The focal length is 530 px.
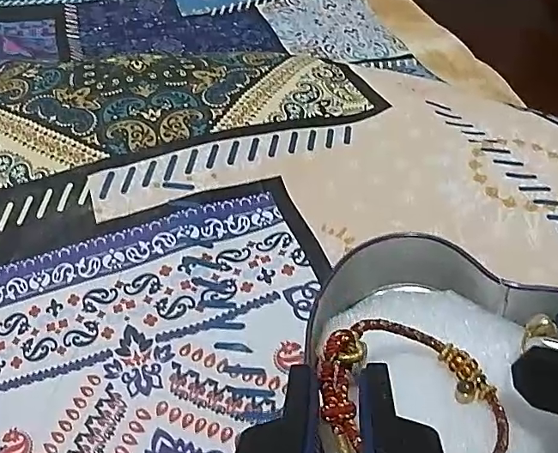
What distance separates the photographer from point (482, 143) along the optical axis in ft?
0.808

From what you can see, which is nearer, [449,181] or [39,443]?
[39,443]

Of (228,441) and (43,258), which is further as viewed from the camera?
(43,258)

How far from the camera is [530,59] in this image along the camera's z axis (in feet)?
5.151

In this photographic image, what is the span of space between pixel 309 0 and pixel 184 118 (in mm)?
378

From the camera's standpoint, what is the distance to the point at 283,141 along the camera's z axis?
0.837ft

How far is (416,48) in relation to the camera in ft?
1.726

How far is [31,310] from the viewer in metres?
0.194

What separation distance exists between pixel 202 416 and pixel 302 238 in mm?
85

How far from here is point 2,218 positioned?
21.7cm

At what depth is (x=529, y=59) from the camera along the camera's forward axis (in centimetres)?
156.3

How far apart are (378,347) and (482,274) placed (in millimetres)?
41

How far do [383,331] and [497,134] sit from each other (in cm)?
14.6

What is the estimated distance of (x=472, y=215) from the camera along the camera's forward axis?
0.213 meters

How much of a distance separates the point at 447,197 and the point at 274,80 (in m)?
0.125

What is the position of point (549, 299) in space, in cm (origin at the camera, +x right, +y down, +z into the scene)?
(8.4, 2.3, 14.8)

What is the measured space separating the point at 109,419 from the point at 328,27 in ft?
1.567

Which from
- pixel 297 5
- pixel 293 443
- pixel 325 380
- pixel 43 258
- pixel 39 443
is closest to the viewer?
pixel 293 443

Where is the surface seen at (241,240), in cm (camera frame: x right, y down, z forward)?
(-1.6, 0.6, 22.0)

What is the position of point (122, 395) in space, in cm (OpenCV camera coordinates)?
(-5.6, 5.8, 17.3)

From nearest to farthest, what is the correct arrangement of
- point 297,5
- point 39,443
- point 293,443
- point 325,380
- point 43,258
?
point 293,443, point 325,380, point 39,443, point 43,258, point 297,5

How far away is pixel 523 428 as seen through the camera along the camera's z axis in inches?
5.16

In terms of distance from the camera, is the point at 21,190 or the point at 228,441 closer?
the point at 228,441
